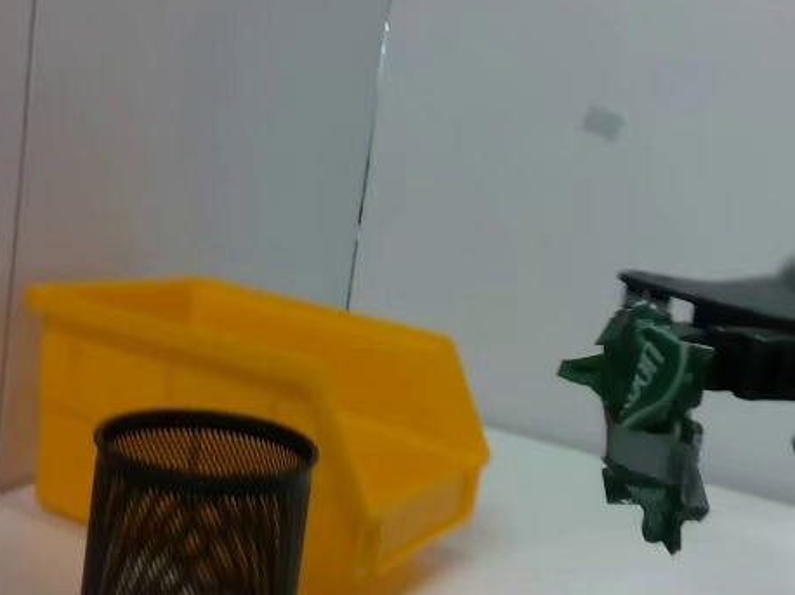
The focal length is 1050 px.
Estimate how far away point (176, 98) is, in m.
0.674
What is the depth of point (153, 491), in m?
0.359
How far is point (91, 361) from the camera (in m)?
0.542
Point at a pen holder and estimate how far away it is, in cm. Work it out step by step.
Location: (193, 569)
Edge pixels: (84, 565), (298, 586)
Size in the image = sqrt((298 - 84)**2 + (586 - 565)**2) = 215 px
Actual size ~ 7.7 cm
Depth = focal length * actual size / size in the image = 1050 * 7.7 / 215 = 37.6 cm
